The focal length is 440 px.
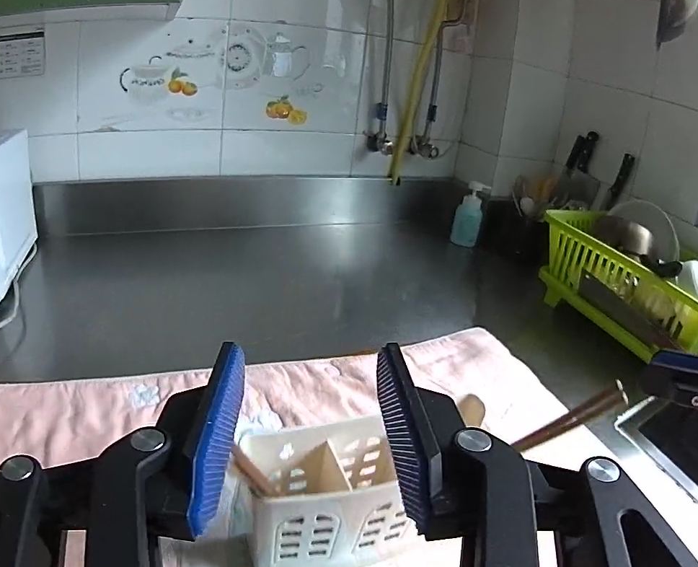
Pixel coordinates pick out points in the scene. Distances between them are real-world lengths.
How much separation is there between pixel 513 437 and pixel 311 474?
0.300m

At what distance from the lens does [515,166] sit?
110.9 centimetres

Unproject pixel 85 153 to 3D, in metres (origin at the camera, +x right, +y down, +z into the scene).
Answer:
(-0.571, -0.276, 0.815)

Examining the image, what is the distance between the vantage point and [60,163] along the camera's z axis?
0.798m

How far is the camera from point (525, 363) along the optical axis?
26.64 inches

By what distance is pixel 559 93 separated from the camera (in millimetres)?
1057

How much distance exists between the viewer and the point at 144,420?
1.471 feet

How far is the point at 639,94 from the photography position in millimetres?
854

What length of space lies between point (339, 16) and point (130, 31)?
1.568ft

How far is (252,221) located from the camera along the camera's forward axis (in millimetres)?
1035

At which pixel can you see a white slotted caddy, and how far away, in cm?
(329, 513), 26.7 cm

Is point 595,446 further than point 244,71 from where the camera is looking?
No

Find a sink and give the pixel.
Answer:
[689, 469]

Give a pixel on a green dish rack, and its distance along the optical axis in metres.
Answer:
[632, 282], 0.672 metres

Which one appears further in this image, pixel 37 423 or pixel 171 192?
pixel 171 192

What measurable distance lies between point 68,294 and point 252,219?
488 mm

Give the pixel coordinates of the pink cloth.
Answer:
(55,426)

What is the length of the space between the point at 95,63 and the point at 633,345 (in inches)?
46.35

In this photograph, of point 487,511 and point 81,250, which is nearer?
point 487,511

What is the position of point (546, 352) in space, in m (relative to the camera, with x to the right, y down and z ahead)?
(0.341, 0.123, 0.709)

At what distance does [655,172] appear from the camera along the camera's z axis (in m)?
0.858
